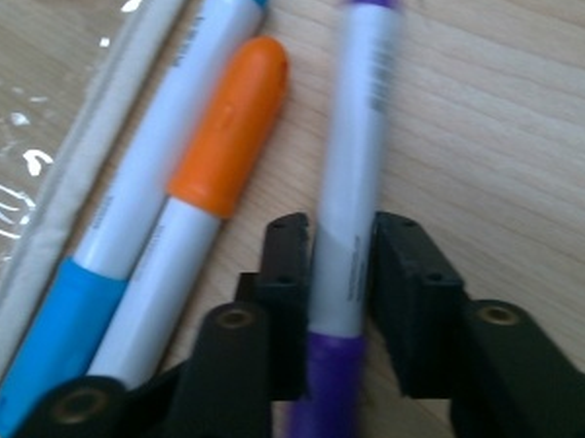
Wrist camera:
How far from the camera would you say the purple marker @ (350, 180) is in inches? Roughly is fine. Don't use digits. four inches
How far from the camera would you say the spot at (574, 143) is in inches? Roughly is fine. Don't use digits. four inches
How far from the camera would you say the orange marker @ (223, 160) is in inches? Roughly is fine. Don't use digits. four inches
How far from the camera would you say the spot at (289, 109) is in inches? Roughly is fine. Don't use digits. five inches
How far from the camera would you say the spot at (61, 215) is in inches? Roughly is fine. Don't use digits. five inches
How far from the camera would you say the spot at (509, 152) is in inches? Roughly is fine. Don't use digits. four inches
